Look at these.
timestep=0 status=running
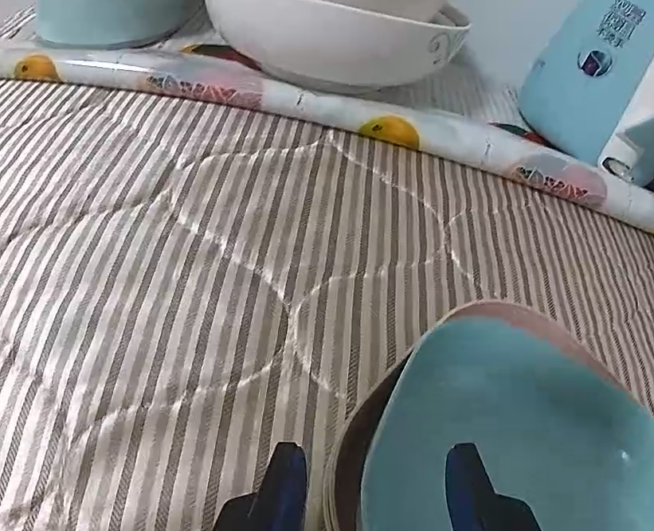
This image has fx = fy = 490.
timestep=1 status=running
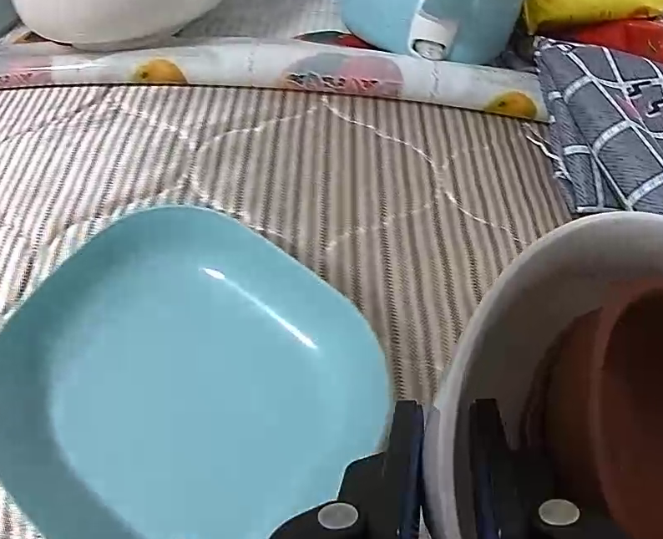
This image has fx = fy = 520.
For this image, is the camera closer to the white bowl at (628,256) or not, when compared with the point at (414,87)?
yes
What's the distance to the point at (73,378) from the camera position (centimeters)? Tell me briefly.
The depth of the point at (73,378) is 19.2 cm.
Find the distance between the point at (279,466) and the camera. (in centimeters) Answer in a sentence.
The distance from the camera to the point at (279,466) is 18.9 cm.
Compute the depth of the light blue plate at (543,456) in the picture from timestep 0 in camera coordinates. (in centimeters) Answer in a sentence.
From where the picture was taken, the light blue plate at (543,456) in the picture from timestep 0 is about 16.8 cm away.
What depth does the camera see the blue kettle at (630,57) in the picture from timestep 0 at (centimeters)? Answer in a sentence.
The blue kettle at (630,57) in the picture from timestep 0 is at a depth of 29.1 cm.
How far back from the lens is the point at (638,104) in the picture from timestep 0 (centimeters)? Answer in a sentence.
Relative to the camera, the point at (638,104) in the picture from timestep 0 sits at a depth of 29.3 cm.
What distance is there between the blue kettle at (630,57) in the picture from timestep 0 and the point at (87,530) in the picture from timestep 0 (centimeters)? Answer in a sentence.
The straight-line distance between the blue kettle at (630,57) in the picture from timestep 0 and the point at (87,530) in the picture from timestep 0 is 42.3 cm.
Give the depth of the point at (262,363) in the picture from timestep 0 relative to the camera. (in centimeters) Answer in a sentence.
Judging by eye, the point at (262,363) in the picture from timestep 0 is 19.2 cm from the camera.
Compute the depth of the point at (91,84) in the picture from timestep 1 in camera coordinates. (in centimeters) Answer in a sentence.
The distance between the lens and the point at (91,84) in the picture from timestep 1 is 31.8 cm.
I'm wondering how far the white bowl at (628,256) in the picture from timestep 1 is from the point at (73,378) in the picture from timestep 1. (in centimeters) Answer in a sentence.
A straight line from the point at (73,378) in the picture from timestep 1 to the white bowl at (628,256) in the picture from timestep 1 would be 20.5 cm long.
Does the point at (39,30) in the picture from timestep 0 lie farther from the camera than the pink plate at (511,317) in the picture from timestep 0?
yes
